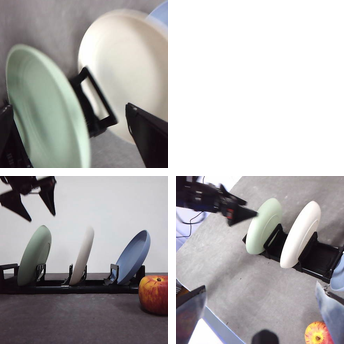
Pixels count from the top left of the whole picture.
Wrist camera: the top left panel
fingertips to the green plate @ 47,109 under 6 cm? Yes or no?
No

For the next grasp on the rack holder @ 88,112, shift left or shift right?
Right

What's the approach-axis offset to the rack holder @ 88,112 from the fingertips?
172 mm

